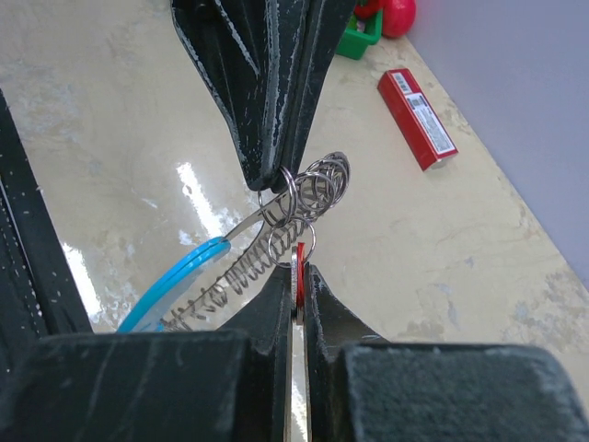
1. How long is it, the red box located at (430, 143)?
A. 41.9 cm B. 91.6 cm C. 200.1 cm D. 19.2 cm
D.
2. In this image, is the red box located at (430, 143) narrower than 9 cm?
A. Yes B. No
A.
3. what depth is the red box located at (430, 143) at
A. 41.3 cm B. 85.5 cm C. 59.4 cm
C.
